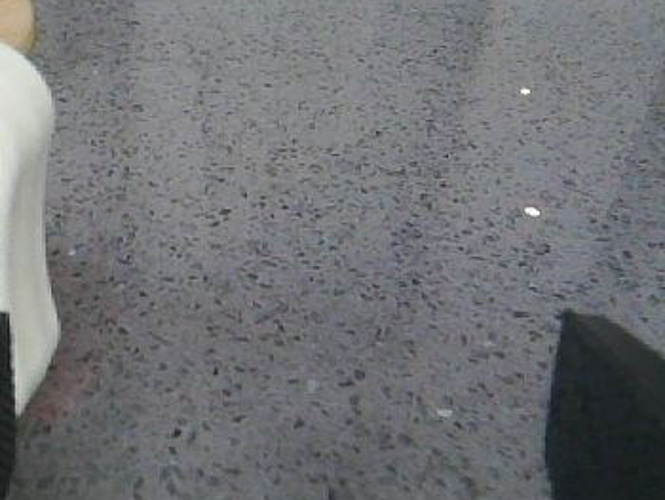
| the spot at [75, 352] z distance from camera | 21.3 cm |
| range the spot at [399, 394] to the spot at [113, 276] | 7.7 cm |
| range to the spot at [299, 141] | 29.9 cm |
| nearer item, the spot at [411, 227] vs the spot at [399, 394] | The spot at [399, 394] |
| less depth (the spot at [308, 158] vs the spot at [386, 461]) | The spot at [386, 461] |
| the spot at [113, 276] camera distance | 23.5 cm |
